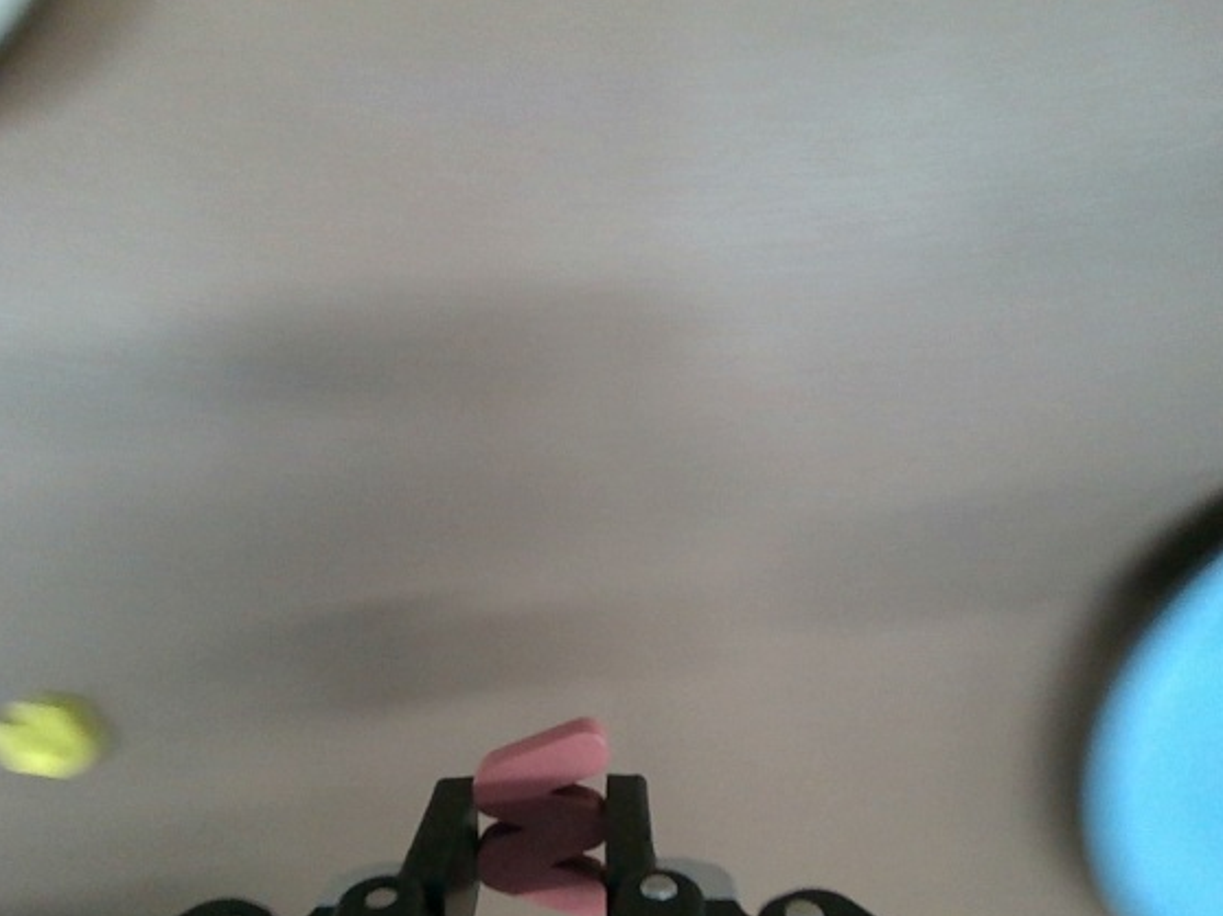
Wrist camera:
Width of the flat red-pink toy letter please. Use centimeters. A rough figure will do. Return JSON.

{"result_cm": 2}

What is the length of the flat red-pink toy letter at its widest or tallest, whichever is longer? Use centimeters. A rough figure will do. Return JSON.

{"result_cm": 3}

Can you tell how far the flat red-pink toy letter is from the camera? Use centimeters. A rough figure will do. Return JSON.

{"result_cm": 15}

